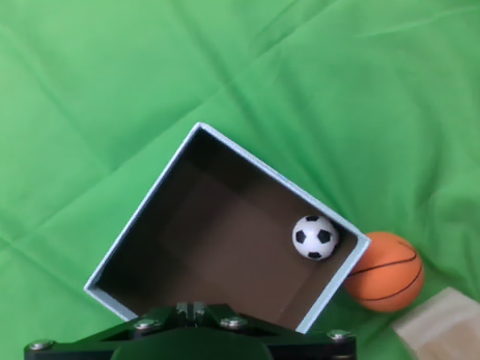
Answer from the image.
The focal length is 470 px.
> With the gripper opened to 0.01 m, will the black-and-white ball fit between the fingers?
No.
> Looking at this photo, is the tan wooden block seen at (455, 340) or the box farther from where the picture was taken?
box
